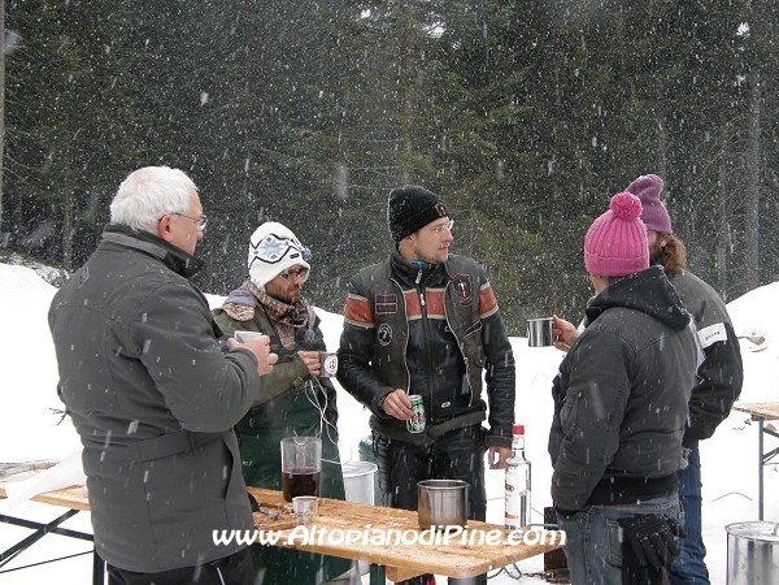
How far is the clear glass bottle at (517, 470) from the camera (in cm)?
279.9
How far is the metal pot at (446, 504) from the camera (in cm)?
270.1
